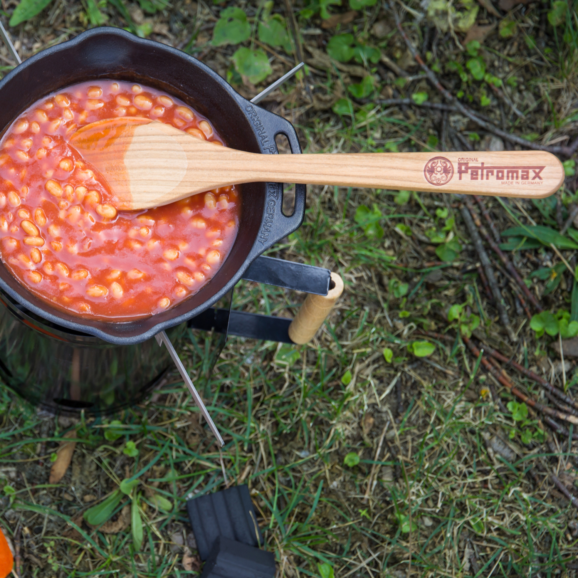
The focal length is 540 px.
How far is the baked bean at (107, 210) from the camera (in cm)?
156.2
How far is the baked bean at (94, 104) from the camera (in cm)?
165.0
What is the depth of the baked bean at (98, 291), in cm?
152.8
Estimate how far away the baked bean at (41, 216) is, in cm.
154.6
